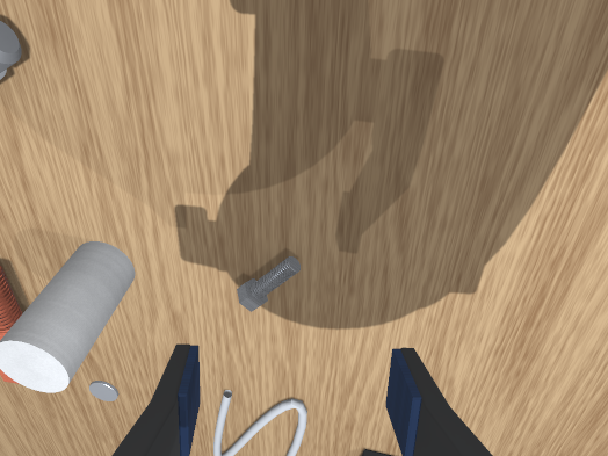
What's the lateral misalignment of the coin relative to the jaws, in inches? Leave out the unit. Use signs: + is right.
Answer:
-4
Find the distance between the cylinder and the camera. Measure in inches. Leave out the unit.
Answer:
7
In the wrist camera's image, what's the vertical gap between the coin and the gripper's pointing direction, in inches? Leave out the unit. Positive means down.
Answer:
4
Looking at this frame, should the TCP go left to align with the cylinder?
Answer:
Yes.
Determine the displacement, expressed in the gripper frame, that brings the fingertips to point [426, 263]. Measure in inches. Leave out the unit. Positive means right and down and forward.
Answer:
[2, 0, 2]
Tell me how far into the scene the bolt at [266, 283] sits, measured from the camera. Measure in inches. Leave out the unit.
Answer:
8
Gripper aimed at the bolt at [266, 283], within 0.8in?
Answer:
Yes.
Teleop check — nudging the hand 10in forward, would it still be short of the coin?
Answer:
No.
